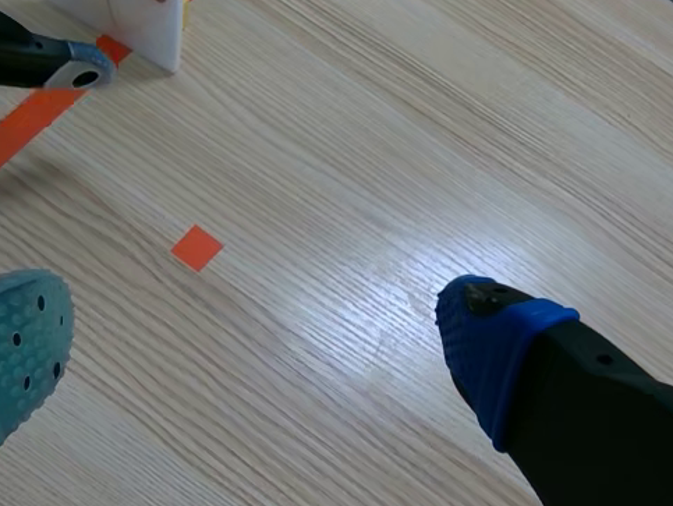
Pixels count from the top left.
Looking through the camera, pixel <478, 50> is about 0.388 m away.
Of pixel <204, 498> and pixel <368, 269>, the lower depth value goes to pixel <204, 498>.
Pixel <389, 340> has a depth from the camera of 0.290 m.
